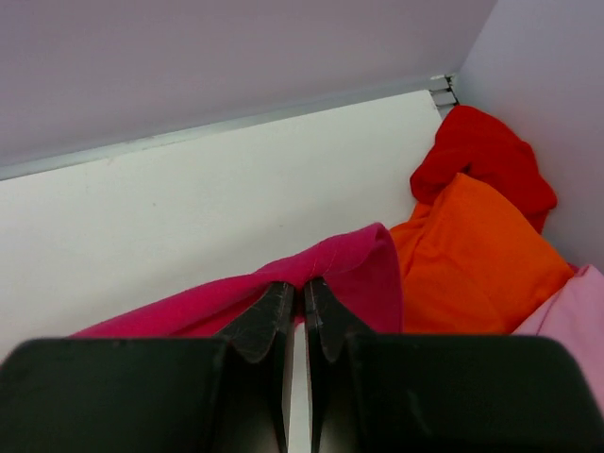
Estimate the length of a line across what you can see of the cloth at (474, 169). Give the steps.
Physical size ≈ 16.0 cm
Opposite edges: (433, 146), (549, 211)
Apparent size = sqrt((549 - 433)^2 + (211 - 146)^2) = 133 px
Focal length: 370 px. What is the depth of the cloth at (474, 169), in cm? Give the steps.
Depth = focal length * physical size / apparent size = 370 * 16.0 / 133 = 44.5 cm
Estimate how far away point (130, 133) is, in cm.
54.2
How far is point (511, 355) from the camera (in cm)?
3.2
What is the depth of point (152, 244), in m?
0.489
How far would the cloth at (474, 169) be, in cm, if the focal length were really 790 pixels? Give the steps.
Depth = focal length * physical size / apparent size = 790 * 16.0 / 133 = 95.0 cm
